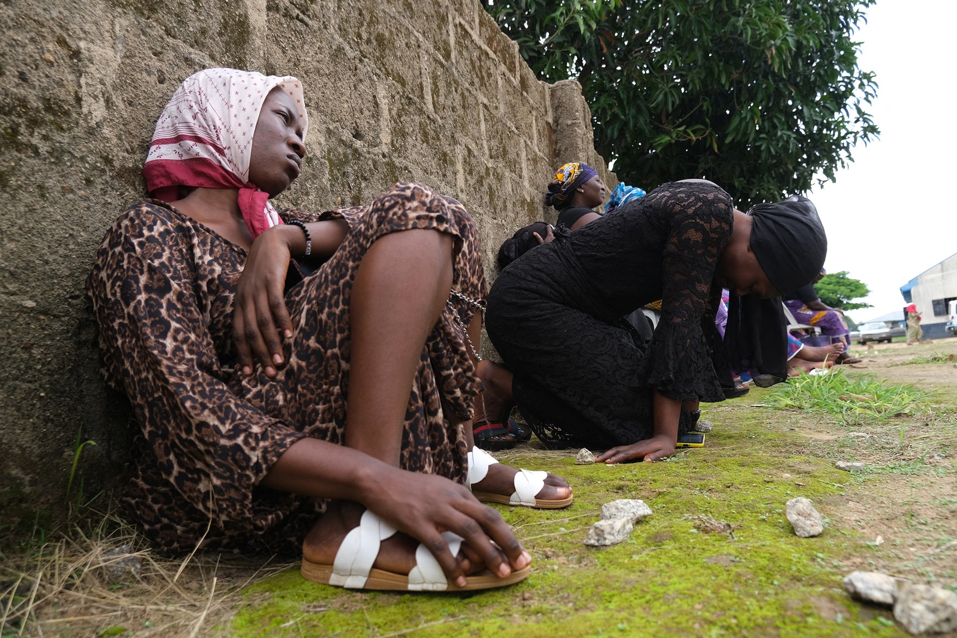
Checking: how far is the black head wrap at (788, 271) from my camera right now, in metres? 1.694 metres
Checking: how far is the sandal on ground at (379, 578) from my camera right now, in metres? 0.907 metres
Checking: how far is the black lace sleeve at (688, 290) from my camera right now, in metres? 1.631 metres
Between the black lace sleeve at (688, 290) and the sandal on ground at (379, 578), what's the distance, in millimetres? 977 millimetres
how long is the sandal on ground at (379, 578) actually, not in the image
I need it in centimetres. 25.8 centimetres
